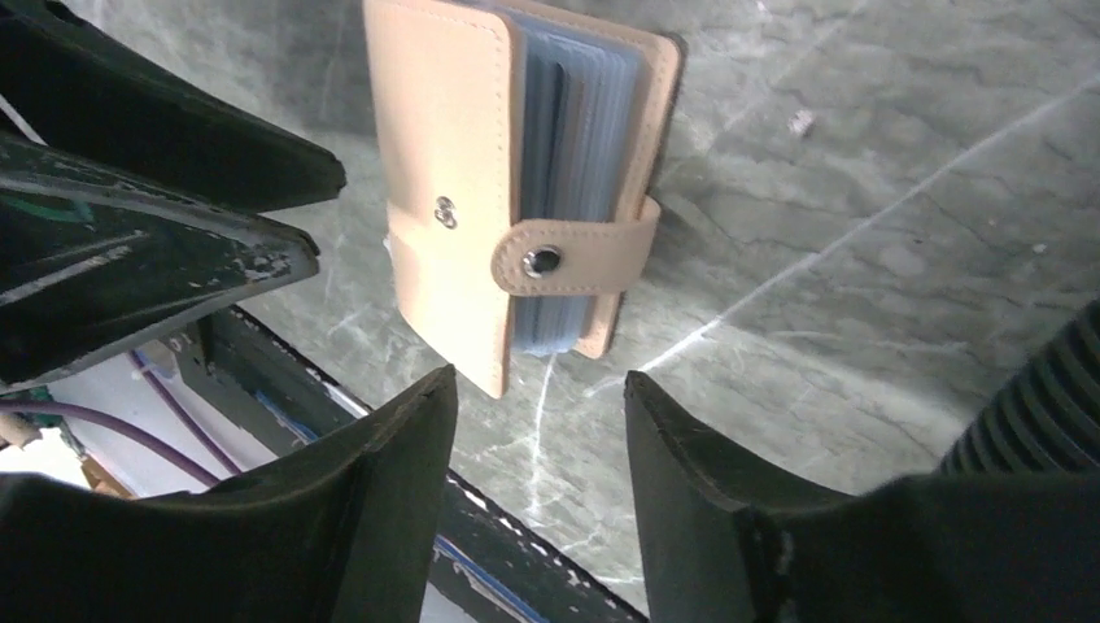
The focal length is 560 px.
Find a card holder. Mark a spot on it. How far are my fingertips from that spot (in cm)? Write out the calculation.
Where the fingertips would meet: pixel (538, 380), depth ~ 14.9 cm
Card holder: pixel (483, 258), depth ~ 14.5 cm
Forward = object depth - fingertip depth = 14.5 - 14.9 = -0.4 cm
Right of the fingertips ~ -1.4 cm
Down from the fingertips ~ -3.2 cm
Straight-line distance = sqrt(forward**2 + right**2 + down**2) = sqrt((-0.4)**2 + (-1.4)**2 + (-3.2)**2) = 3.5 cm
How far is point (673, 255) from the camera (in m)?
0.166
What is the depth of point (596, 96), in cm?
13.4
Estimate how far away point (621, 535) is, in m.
0.244
